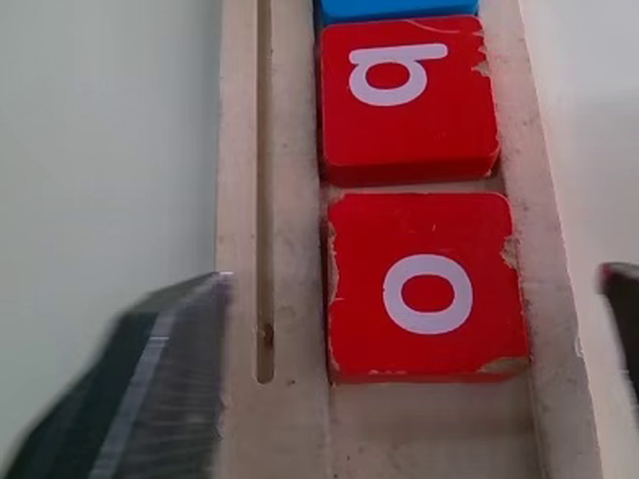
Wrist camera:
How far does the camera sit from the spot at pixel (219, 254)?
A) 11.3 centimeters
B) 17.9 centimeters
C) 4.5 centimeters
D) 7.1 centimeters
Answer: A
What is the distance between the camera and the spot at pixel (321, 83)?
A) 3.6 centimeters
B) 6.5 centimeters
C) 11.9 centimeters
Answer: C
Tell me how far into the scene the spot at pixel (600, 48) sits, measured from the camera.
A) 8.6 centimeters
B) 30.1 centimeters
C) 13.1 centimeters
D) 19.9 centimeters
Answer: C
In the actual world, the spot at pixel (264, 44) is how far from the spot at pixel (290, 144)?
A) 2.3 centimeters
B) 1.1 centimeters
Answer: A
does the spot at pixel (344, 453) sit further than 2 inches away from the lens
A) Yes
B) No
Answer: A
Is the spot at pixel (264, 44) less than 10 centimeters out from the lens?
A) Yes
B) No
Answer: B
